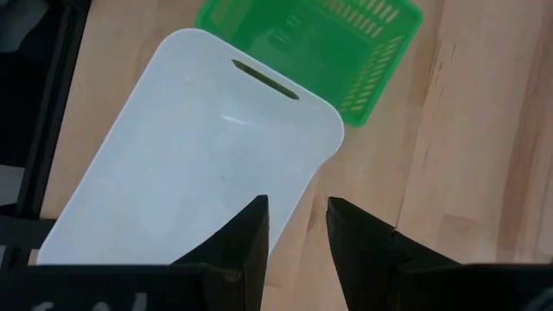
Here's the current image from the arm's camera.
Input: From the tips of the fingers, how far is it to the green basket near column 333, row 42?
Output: Roughly 21 cm.
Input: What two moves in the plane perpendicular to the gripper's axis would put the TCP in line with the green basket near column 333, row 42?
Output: Right: 5 cm, then up: 6 cm.
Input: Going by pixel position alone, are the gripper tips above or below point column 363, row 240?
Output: Above.
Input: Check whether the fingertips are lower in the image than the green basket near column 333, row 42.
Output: Yes.
